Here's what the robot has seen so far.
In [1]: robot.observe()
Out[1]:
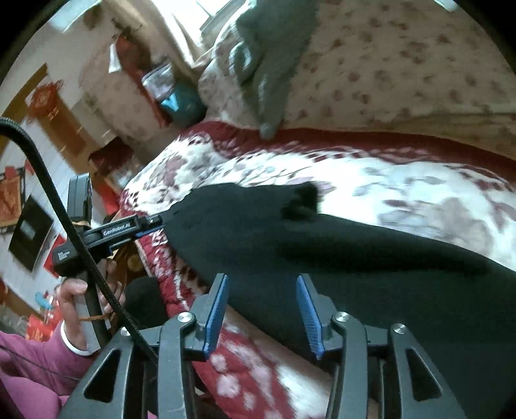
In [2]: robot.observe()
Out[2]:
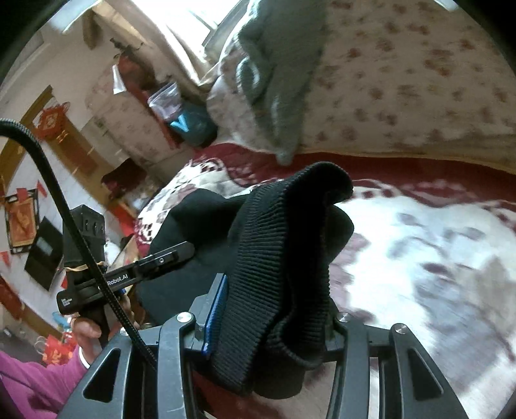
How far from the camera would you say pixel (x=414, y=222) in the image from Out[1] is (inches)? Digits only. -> 5.9
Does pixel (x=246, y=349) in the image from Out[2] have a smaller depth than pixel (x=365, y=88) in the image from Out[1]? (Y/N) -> Y
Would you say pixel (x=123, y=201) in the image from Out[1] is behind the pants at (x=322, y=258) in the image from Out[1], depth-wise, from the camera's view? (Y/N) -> Y
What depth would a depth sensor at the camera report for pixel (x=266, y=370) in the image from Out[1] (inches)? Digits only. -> 5.6
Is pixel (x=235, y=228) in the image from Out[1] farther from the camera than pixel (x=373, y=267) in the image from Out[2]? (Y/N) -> Y
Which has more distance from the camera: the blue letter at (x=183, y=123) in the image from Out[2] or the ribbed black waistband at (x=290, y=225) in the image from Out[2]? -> blue letter
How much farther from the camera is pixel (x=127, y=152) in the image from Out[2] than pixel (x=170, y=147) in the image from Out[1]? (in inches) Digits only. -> 25.7
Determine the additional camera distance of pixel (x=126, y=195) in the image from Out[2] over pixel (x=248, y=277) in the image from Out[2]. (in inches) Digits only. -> 47.1
